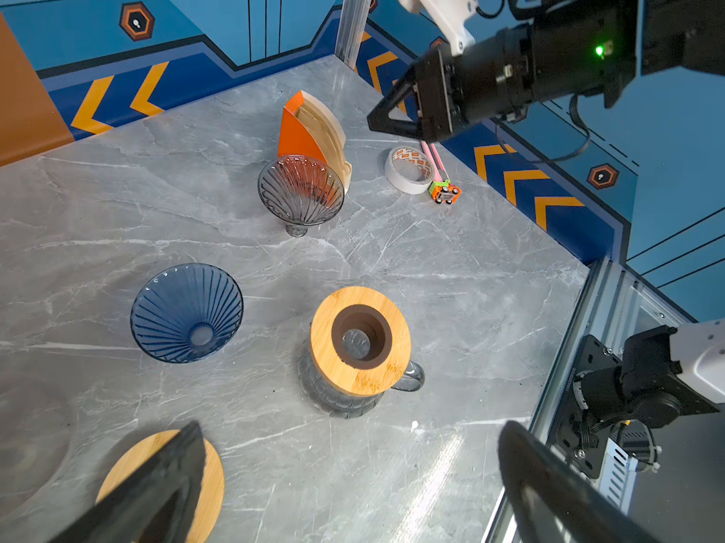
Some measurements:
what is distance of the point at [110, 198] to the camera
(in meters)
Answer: Estimated at 0.394 m.
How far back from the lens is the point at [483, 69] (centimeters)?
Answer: Depth: 24.1 cm.
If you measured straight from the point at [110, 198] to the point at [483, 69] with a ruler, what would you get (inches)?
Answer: Best guess: 18.2 in.
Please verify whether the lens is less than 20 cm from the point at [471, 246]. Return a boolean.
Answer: false
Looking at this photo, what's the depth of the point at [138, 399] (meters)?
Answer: 0.308 m.
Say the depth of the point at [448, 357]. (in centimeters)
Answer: It's 43.3 cm away.
